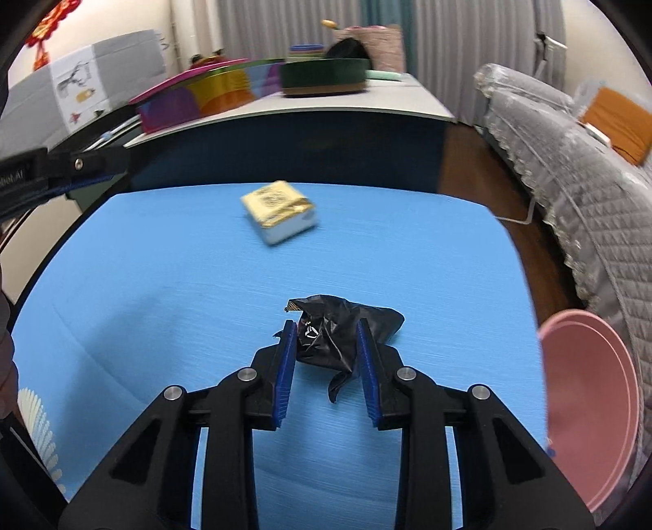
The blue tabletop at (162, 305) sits 8 inches from the camera.
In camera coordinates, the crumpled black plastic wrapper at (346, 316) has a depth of 5 inches.
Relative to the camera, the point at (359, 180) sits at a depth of 12 inches.
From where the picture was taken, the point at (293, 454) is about 4 inches away.
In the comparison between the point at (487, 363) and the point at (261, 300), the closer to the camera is the point at (487, 363).
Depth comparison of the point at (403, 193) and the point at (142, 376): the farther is the point at (403, 193).
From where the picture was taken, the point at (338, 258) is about 8 inches away.
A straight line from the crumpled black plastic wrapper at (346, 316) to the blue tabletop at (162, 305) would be 7 inches long.
